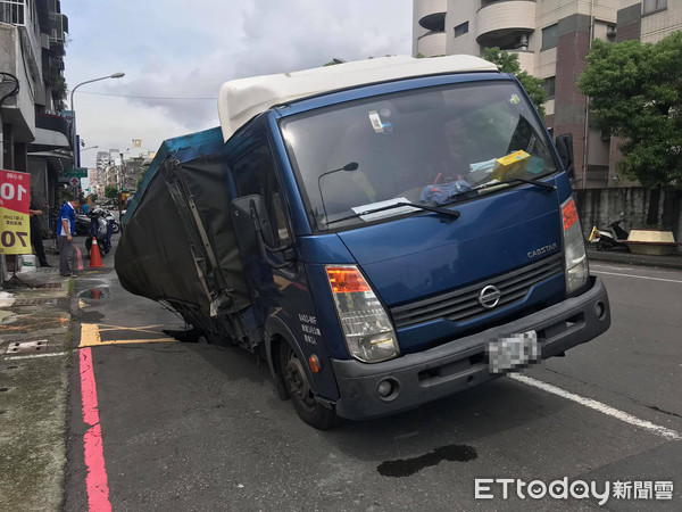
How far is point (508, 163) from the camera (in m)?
3.670
